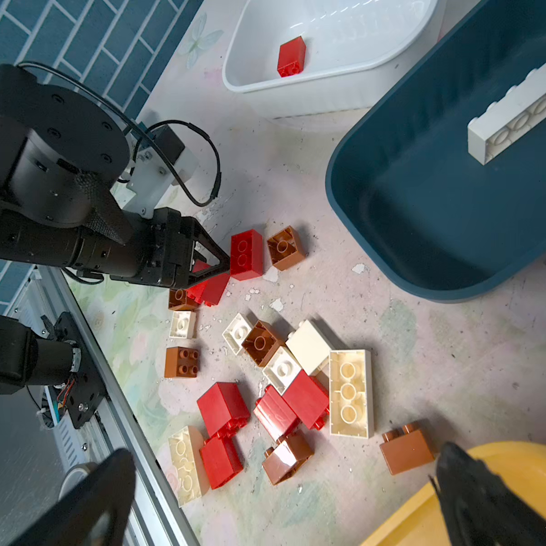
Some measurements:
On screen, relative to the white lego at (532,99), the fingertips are lower.
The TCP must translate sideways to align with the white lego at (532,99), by 0.189 m right.
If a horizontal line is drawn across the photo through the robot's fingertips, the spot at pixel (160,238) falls above it.
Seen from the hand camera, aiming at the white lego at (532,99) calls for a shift up.
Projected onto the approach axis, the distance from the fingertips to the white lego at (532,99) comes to 0.197 m.
